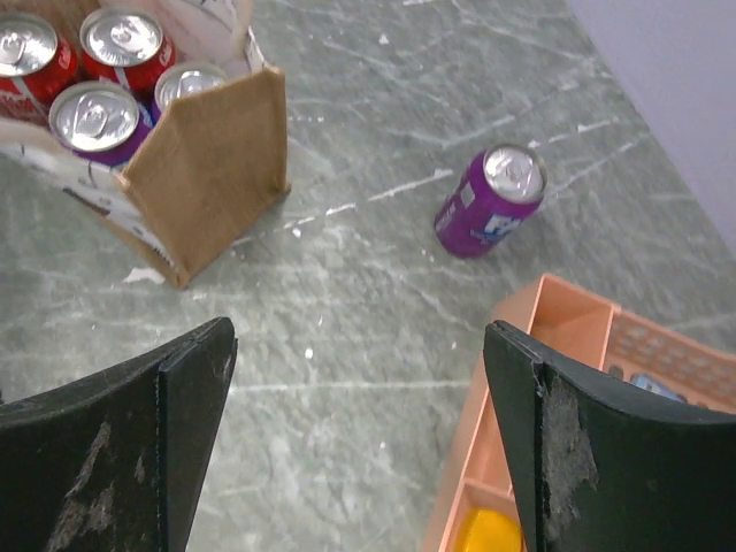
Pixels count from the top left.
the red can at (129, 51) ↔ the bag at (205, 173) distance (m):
0.100
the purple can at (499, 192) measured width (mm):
60
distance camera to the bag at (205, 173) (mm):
320
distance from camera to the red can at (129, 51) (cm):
31.5
